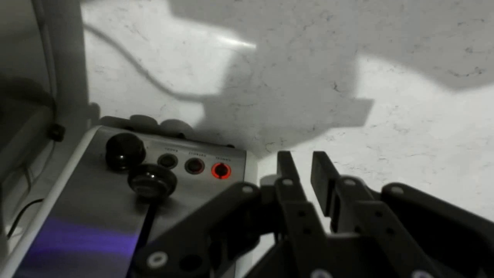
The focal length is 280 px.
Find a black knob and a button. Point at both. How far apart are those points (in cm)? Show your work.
Black knob: pixel (126, 151), depth ≈ 21.5 cm
Button: pixel (194, 164), depth ≈ 23.4 cm
Gap across the image ≈ 5.0 cm
Depth gap = 23.4 − 21.5 = 1.9 cm
Straight-line distance = √(gap across the image² + depth gap²) = √(5.0² + 1.9²) = 5.3 cm
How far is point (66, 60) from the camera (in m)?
0.222
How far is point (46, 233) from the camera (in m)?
0.182
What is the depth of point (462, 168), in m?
0.288
